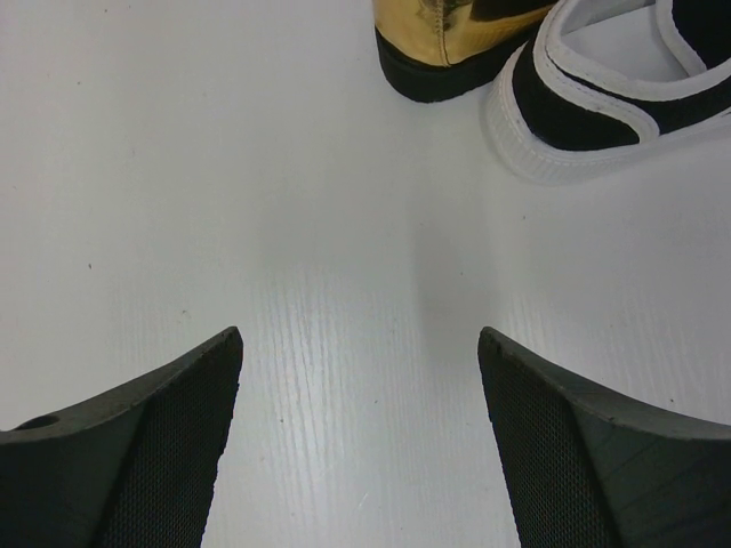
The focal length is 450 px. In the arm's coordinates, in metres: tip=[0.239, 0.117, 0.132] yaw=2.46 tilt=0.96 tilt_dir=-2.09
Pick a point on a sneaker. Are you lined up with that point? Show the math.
Sneaker: pixel (620, 82)
Spot straight below the gripper: (404, 324)
Error right in the image ≈ 0.099 m
Error up in the image ≈ 0.100 m
Image right, in the arm's axes = (cos(yaw), sin(yaw)) = (cos(2.46), sin(2.46)) = (-0.777, 0.630)
Image up, in the arm's axes = (-sin(yaw), cos(yaw)) = (-0.630, -0.777)
Move = error right × image right + error up × image up = 0.099 × (-0.777, 0.630) + 0.100 × (-0.630, -0.777) = (-0.140, -0.015) m
Target = tip + move = (0.239, 0.117) + (-0.140, -0.015) = (0.099, 0.102) m
Length of the move = √((-0.140)² + (-0.015)²) = 0.141 m
Lined up (within 0.02 m)? 0.141 ≥ 0.02, so no
